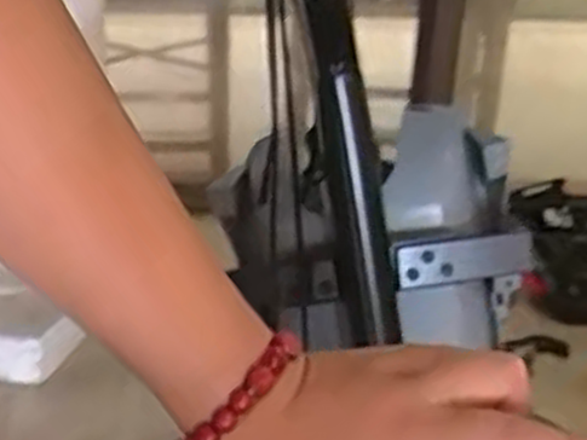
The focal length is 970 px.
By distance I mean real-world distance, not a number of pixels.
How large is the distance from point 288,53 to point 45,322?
80.8cm

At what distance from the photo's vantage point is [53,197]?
364 mm

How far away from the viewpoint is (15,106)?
0.355m

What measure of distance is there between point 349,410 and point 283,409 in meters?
0.027

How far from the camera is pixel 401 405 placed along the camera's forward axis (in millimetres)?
381

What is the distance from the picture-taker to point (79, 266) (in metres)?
0.373

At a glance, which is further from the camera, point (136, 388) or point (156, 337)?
point (136, 388)

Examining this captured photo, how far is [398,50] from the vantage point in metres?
2.482

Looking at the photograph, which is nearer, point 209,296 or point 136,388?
point 209,296

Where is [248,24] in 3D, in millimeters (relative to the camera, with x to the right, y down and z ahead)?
(-108, -459, 2348)

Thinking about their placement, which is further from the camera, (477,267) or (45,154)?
(477,267)

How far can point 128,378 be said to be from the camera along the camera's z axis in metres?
1.467

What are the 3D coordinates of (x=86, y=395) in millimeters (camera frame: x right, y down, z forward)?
(-318, 270, 1464)

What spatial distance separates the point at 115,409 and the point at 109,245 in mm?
1123

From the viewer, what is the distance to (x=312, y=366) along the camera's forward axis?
0.396 meters

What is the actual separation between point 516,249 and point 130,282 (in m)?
0.617

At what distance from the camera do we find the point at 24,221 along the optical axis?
368 mm

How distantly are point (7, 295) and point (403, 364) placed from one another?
4.466ft

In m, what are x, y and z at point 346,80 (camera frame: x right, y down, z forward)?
(0.046, -0.121, 0.865)

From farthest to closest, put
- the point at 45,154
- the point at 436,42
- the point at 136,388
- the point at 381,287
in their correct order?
the point at 436,42
the point at 136,388
the point at 381,287
the point at 45,154

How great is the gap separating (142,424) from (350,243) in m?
0.646

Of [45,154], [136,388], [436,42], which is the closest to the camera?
[45,154]

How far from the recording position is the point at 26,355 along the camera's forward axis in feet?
4.922
